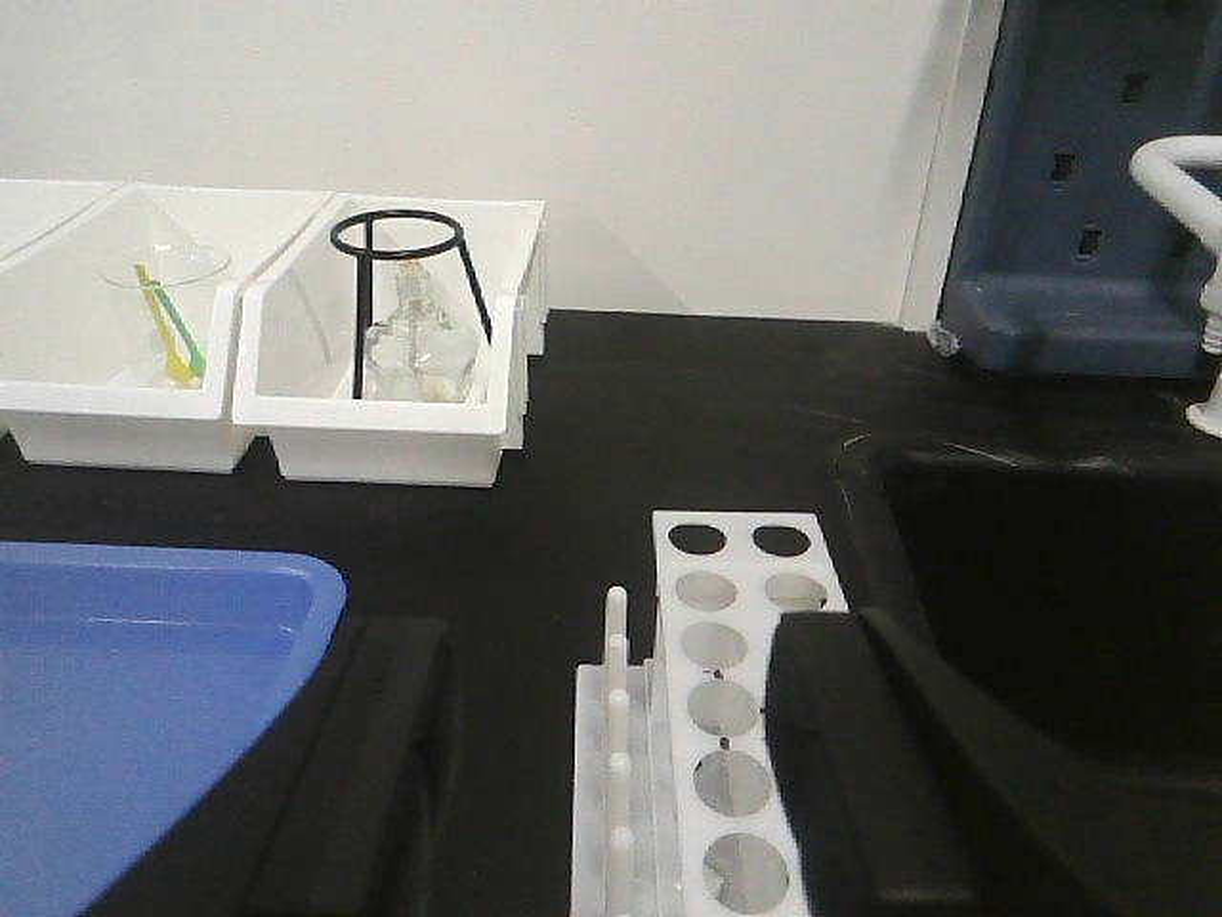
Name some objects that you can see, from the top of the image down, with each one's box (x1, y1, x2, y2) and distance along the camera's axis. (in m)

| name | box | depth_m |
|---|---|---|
| dark blue pegboard | [939, 0, 1222, 378] | 0.732 |
| white faucet | [1130, 136, 1222, 437] | 0.515 |
| white plastic bin | [0, 185, 330, 472] | 0.538 |
| white plastic bin | [233, 195, 544, 487] | 0.594 |
| black ring stand | [330, 208, 491, 399] | 0.556 |
| clear glass bottle | [365, 260, 479, 403] | 0.620 |
| black sink | [768, 437, 1222, 917] | 0.707 |
| white rack with holes | [573, 512, 848, 917] | 0.275 |
| blue plastic tray | [0, 543, 346, 917] | 0.436 |

